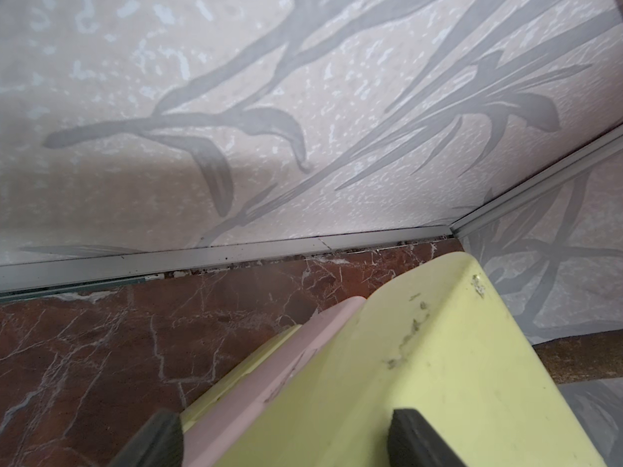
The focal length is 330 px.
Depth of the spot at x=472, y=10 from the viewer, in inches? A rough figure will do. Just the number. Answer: 9
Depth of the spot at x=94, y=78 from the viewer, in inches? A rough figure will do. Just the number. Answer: 6
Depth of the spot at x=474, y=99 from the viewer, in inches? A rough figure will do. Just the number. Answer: 14
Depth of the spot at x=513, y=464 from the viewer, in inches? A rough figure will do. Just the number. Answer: 5
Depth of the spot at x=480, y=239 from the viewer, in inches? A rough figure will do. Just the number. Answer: 30
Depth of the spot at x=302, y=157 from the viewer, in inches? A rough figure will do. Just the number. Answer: 12
